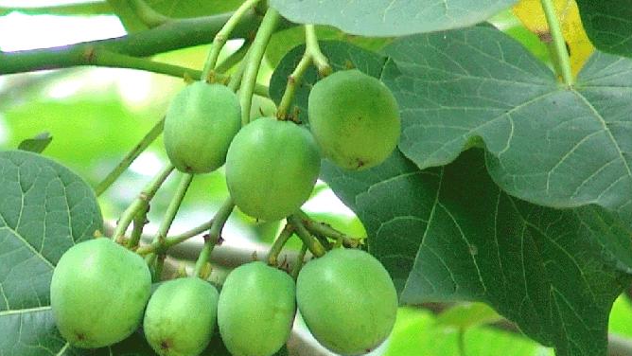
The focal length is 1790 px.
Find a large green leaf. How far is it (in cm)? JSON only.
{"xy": [498, 258], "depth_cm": 51.6}
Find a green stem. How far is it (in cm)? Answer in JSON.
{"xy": [255, 62], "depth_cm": 49.2}
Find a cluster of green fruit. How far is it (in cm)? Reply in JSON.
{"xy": [238, 309], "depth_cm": 47.1}
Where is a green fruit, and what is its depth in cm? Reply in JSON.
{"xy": [98, 293], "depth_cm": 47.0}
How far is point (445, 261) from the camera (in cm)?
50.9
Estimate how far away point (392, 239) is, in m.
0.51
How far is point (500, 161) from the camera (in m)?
0.49
